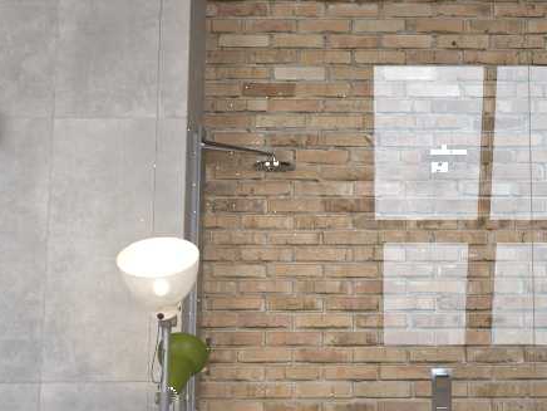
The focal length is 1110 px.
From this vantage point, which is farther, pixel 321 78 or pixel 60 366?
pixel 60 366

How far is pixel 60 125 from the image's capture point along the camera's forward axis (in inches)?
196

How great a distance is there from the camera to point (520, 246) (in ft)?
13.3

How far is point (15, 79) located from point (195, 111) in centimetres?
113

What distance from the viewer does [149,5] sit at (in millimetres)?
5016

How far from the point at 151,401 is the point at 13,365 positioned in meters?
0.96

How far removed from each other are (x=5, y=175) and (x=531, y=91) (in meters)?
2.29

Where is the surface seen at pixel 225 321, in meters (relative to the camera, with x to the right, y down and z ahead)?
(-0.17, 0.42, 4.14)

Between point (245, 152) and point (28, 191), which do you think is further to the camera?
point (28, 191)

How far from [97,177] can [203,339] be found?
111 cm

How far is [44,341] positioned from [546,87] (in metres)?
2.34

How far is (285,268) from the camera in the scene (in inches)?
163

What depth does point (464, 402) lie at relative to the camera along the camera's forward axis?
13.1ft

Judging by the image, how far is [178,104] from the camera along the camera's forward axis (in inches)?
168

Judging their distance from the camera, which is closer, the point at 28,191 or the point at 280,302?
the point at 280,302

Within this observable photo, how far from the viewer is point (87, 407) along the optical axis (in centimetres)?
478

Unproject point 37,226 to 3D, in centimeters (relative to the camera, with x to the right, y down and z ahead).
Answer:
(-100, 9, 492)

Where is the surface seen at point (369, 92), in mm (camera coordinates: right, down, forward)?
(364, -429, 4213)

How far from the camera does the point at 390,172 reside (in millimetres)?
4159

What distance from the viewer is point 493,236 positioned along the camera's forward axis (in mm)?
4081

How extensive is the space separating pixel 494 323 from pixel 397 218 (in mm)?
532
